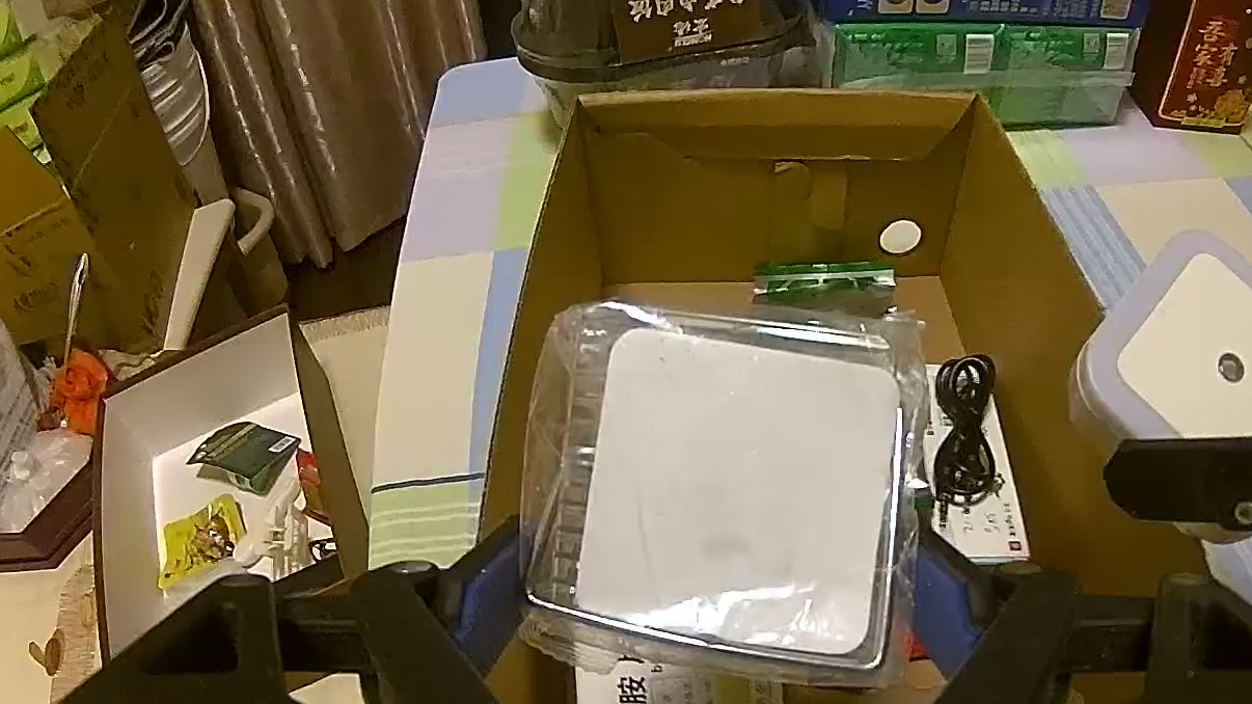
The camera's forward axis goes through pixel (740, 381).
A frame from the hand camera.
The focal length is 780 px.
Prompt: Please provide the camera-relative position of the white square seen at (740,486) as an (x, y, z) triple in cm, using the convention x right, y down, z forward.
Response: (0.4, 2.5, 13.6)

